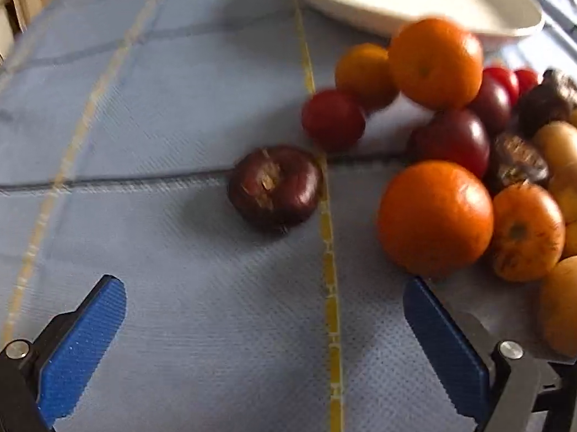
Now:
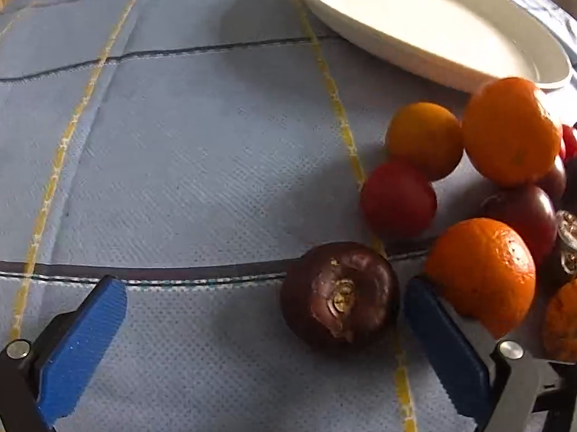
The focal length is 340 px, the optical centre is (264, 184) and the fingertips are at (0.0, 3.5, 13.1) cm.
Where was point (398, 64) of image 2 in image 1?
[363, 27]
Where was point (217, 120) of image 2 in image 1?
[213, 78]
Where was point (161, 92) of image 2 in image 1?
[172, 61]
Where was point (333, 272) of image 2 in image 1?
[266, 162]
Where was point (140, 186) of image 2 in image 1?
[148, 125]
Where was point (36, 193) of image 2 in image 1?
[68, 136]
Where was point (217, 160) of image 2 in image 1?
[208, 105]
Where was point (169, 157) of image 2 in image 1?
[173, 105]
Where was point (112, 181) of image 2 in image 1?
[128, 123]
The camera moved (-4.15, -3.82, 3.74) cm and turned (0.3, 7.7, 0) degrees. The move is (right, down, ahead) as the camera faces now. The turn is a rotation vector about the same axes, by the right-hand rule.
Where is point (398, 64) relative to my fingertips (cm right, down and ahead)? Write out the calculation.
In image 1: (363, 27)
Lens distortion: significant, but it mostly cancels in the depth
Without the rotation = (363, 27) rotated by (-0.3, -7.7, 0) degrees = (315, 34)
Shift in x = 315 - 398 = -83 px
Pixels from centre = 315 - 264 = 51 px
Depth = (focal length * move right - pixels from centre * move ahead) / shift = (340 * (-4.15) - 51 * 3.74) / (-83) = (-1411 - 190.74) / (-83) = -1601.74 / (-83) = 19.3 cm
Right of the camera ~ 8.4 cm
Down from the camera ~ -7.6 cm
From the fingertips = (right, down, depth) - fingertips = (8.4, -7.6, 19.3) - (0.0, 3.5, 13.1) = (8.4, -11.1, 6.2) cm
Between the fingers? no
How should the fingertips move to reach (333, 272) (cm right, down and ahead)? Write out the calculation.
In image 1: (266, 162)
Lens distortion: small
Without the rotation = (266, 162) rotated by (-0.3, -7.7, 0) degrees = (220, 164)
Shift in x = 220 - 333 = -113 px
Pixels from centre = 220 - 264 = -44 px
Depth = (focal length * move right - pixels from centre * move ahead) / shift = (340 * (-4.15) - (-44) * 3.74) / (-113) = (-1411 - (-164.56)) / (-113) = -1246.44 / (-113) = 11.0 cm
Right of the camera ~ 2.3 cm
Down from the camera ~ 3.0 cm
From the fingertips = (right, down, depth) - fingertips = (2.3, 3.0, 11.0) - (0.0, 3.5, 13.1) = (2.3, -0.5, -2.1) cm
Between the fingers? maybe
